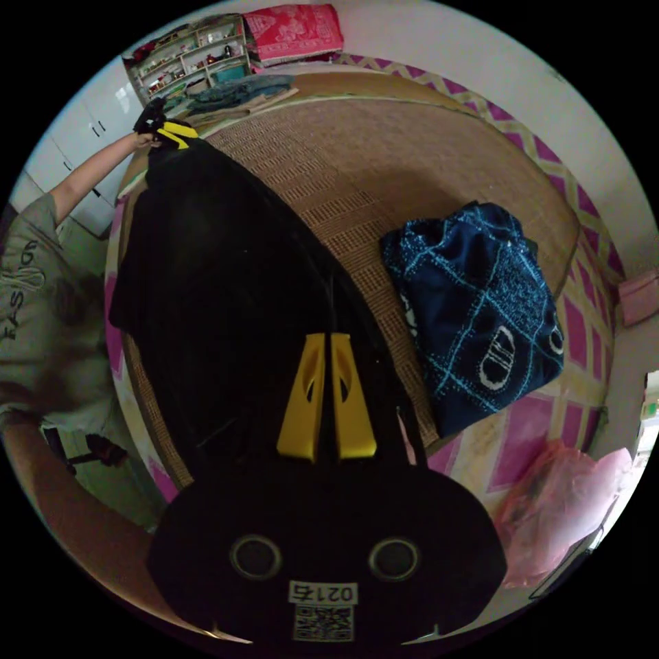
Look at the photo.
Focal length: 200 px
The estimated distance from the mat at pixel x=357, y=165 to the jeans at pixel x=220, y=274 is 0.338 m.
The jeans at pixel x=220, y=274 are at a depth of 0.236 m.
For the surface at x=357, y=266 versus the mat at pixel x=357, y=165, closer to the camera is the surface at x=357, y=266.
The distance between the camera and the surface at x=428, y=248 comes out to 0.216 m.
